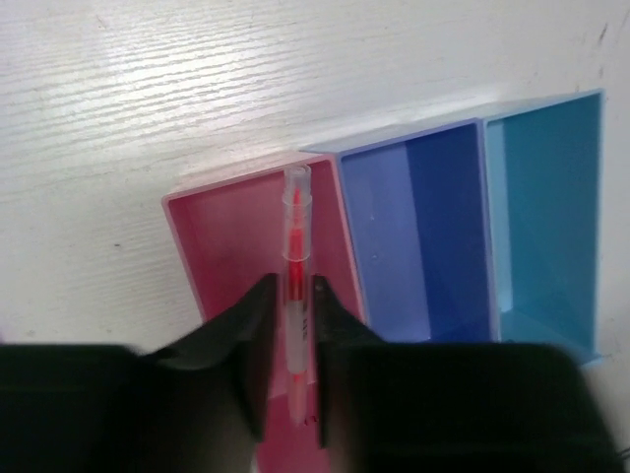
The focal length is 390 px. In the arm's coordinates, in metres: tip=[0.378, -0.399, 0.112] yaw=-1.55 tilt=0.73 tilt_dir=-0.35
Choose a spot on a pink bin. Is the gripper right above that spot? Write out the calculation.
Pink bin: at (221, 246)
Where the gripper would land: (293, 283)
Error right in the image ≈ -0.019 m
Error up in the image ≈ -0.005 m, ignoring height (the point only appears above the landing spot because of the viewpoint)
Image right, in the arm's axes = (cos(yaw), sin(yaw)) = (cos(-1.55), sin(-1.55)) = (0.021, -1.000)
Image up, in the arm's axes = (-sin(yaw), cos(yaw)) = (1.000, 0.021)
Move = error right × image right + error up × image up = -0.019 × (0.021, -1.000) + (-0.005) × (1.000, 0.021) = (-0.005, 0.019) m
Target = tip + move = (0.378, -0.399) + (-0.005, 0.019) = (0.373, -0.380) m
Length of the move = √((-0.005)² + 0.019²) = 0.01965 m
Lined up (within 0.02 m)? 0.01965 < 0.02, so yes
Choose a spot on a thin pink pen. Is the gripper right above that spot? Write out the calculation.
Thin pink pen: at (295, 236)
Where the gripper would land: (293, 283)
Error right in the image ≈ -0.004 m
Error up in the image ≈ 0.022 m
Image right, in the arm's axes = (cos(yaw), sin(yaw)) = (cos(-1.55), sin(-1.55)) = (0.021, -1.000)
Image up, in the arm's axes = (-sin(yaw), cos(yaw)) = (1.000, 0.021)
Move = error right × image right + error up × image up = -0.004 × (0.021, -1.000) + 0.022 × (1.000, 0.021) = (0.022, 0.004) m
Target = tip + move = (0.378, -0.399) + (0.022, 0.004) = (0.400, -0.395) m
Length of the move = √(0.022² + 0.004²) = 0.022 m
Lined up (within 0.02 m)? 0.022 ≥ 0.02, so no
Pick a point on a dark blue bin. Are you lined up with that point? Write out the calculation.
Dark blue bin: at (413, 227)
Where the gripper would land: (293, 283)
Error right in the image ≈ 0.109 m
Error up in the image ≈ 0.002 m
Image right, in the arm's axes = (cos(yaw), sin(yaw)) = (cos(-1.55), sin(-1.55)) = (0.021, -1.000)
Image up, in the arm's axes = (-sin(yaw), cos(yaw)) = (1.000, 0.021)
Move = error right × image right + error up × image up = 0.109 × (0.021, -1.000) + 0.002 × (1.000, 0.021) = (0.004, -0.109) m
Target = tip + move = (0.378, -0.399) + (0.004, -0.109) = (0.382, -0.508) m
Length of the move = √(0.004² + (-0.109)²) = 0.109 m
Lined up (within 0.02 m)? 0.109 ≥ 0.02, so no
